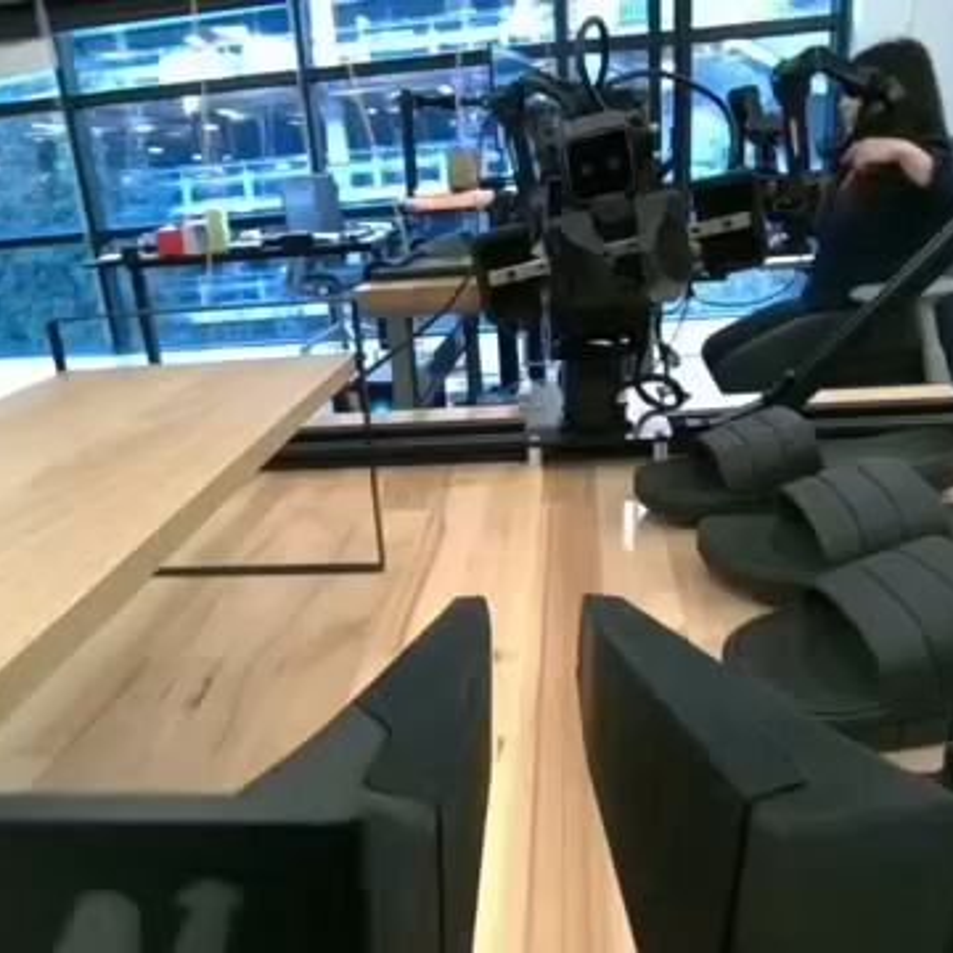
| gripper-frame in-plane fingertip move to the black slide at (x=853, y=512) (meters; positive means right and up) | (0.21, -0.12) |
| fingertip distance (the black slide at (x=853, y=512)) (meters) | 0.42 |
